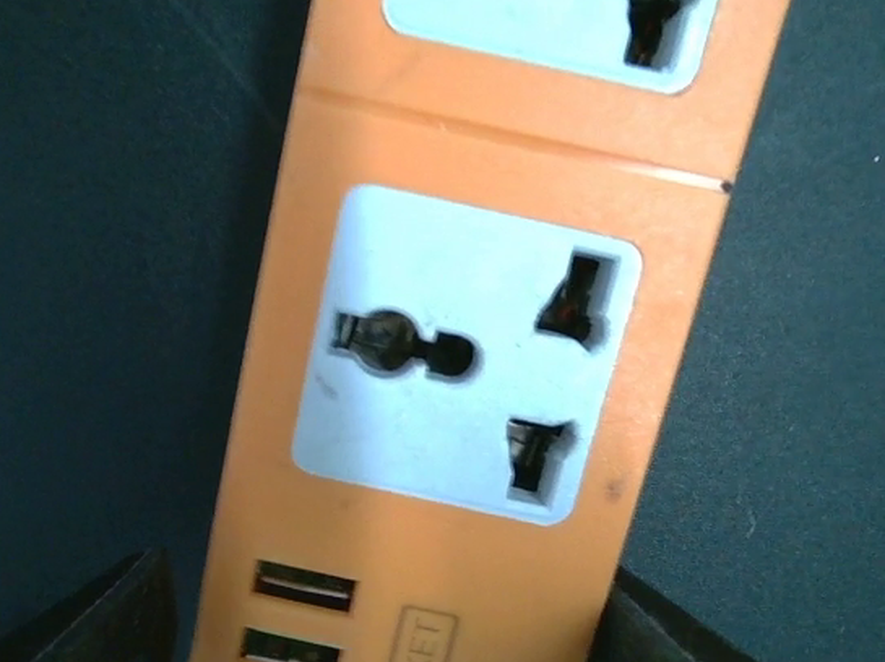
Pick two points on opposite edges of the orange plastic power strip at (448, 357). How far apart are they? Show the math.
Actual size ≈ 4.9 cm
Edges: (250, 320), (668, 399)
Size in the image = √((668 − 250)² + (399 − 320)²) = 425 px
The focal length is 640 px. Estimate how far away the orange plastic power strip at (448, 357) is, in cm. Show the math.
Distance = focal length × actual size / size in the image = 640 × 4.9 / 425 = 7.4 cm
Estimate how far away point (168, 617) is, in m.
0.085
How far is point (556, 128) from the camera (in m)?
0.069
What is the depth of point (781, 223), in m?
0.098
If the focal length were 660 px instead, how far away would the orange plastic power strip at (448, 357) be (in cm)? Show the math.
Distance = focal length × actual size / size in the image = 660 × 4.9 / 425 = 7.6 cm
